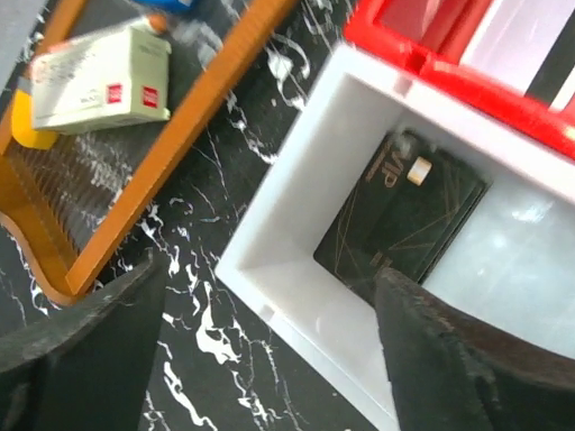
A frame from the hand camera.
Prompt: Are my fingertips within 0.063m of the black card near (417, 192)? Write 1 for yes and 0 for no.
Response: 0

